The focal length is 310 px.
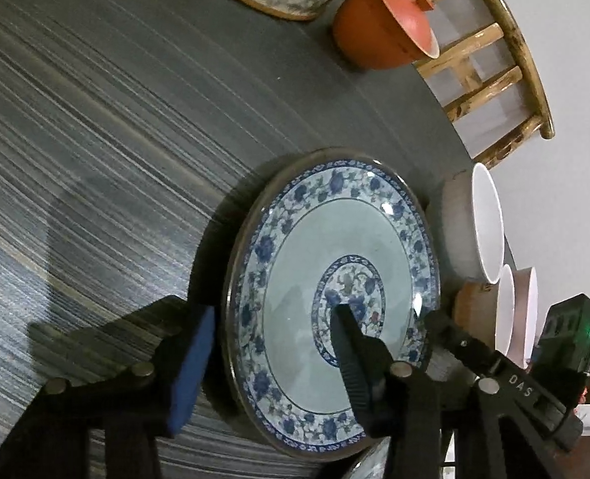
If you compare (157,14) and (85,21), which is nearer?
(85,21)

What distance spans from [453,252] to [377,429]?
20.1 centimetres

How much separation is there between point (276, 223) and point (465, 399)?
4.38 inches

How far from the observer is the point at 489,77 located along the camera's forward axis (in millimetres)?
414

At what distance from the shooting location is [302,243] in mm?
165

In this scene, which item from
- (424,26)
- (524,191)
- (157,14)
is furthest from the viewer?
(524,191)

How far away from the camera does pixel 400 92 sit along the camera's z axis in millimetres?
284

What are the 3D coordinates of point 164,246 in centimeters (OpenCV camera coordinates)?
(-5.7, 0.4, 12.6)

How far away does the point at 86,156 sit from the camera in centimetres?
10.5

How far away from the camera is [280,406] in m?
0.14

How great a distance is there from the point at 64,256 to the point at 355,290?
164 mm

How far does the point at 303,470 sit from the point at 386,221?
7.27 inches

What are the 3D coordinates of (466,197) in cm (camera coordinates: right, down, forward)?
(13.9, -3.2, 21.8)

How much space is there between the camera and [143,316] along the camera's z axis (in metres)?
0.12

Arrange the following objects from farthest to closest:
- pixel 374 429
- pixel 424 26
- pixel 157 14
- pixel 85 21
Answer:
pixel 424 26 → pixel 157 14 → pixel 85 21 → pixel 374 429

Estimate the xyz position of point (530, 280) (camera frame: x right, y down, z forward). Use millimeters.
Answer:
(313, 58, 315)

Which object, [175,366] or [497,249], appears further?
[497,249]

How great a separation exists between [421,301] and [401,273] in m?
0.03

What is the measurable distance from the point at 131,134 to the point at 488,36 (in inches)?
20.47

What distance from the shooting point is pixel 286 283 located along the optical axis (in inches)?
6.21

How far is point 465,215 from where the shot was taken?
0.22 metres

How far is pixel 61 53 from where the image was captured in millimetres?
93

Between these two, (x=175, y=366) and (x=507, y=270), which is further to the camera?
(x=507, y=270)
